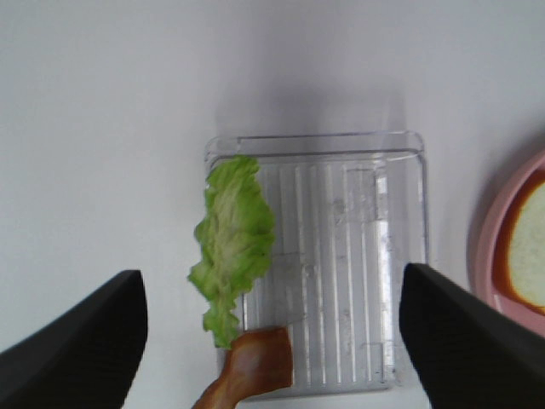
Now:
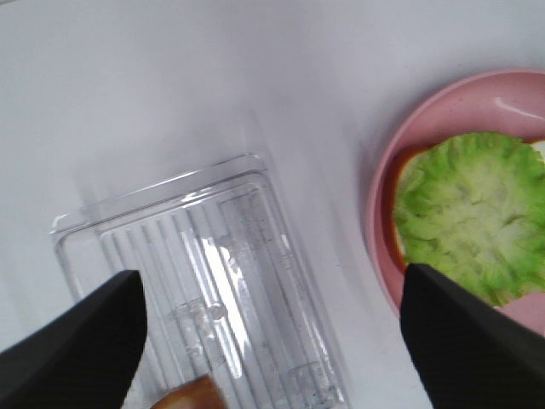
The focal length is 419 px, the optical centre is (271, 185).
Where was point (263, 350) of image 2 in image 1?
[343, 318]
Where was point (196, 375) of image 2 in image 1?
[273, 323]
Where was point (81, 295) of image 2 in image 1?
[192, 217]
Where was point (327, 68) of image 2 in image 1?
[485, 72]
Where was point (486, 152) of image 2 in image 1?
out of view
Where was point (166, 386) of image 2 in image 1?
[245, 325]
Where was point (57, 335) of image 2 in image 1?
on the gripper
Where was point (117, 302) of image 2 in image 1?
on the gripper
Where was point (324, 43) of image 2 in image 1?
[489, 47]
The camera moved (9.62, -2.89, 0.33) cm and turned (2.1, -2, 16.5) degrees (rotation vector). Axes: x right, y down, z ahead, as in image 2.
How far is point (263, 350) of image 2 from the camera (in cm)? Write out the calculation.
Same point in image 1: (343, 318)
Lens distortion: small
Without the rotation = (343, 318) rotated by (-2.1, 2, -16.5) degrees = (397, 307)
Shift in x = 397 - 263 = 134 px
Pixels from centre = 397 - 271 = 126 px
Depth = (focal length * move right - pixels from centre * move ahead) / shift = (419 * 9.62 - 126 * 0.33) / 134 = (4030.78 - 41.58) / 134 = 3989.2 / 134 = 29.8 cm
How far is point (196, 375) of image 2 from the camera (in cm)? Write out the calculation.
Same point in image 1: (273, 323)
Lens distortion: small
Without the rotation = (273, 323) rotated by (-2.1, 2, -16.5) degrees = (329, 332)
Shift in x = 329 - 196 = 133 px
Pixels from centre = 329 - 271 = 58 px
Depth = (focal length * move right - pixels from centre * move ahead) / shift = (419 * 9.62 - 58 * 0.33) / 133 = (4030.78 - 19.14) / 133 = 4011.64 / 133 = 30.2 cm
